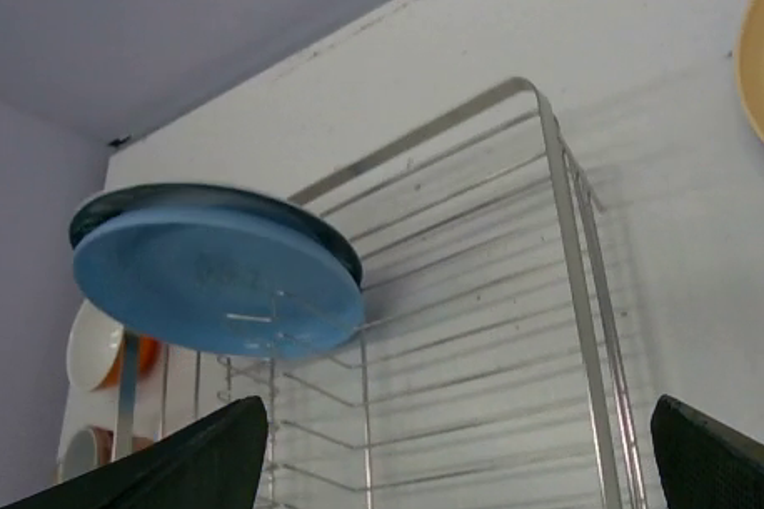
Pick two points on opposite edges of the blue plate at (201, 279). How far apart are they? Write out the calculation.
True size ≈ 18.9 cm
Edge pixels: (74, 262), (361, 298)
Apparent size = √((361 - 74)² + (298 - 262)²) = 289 px
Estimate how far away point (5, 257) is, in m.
0.820
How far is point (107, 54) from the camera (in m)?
0.756
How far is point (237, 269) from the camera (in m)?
0.467
